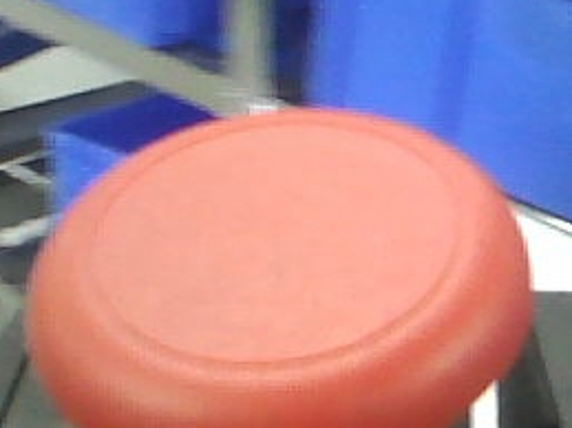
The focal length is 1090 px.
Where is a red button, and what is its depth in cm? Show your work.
Location: (286, 292)
Edges: (29, 335), (526, 265)
Span in the image = sqrt((526 - 29)**2 + (335 - 265)**2) = 502 px
Actual span ~ 3.7 cm
Distance from the camera = focal length * actual span / span in the image = 1090 * 3.7 / 502 = 8.0 cm
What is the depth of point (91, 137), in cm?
135.8
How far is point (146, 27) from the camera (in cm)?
93.7
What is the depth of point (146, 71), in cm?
96.2
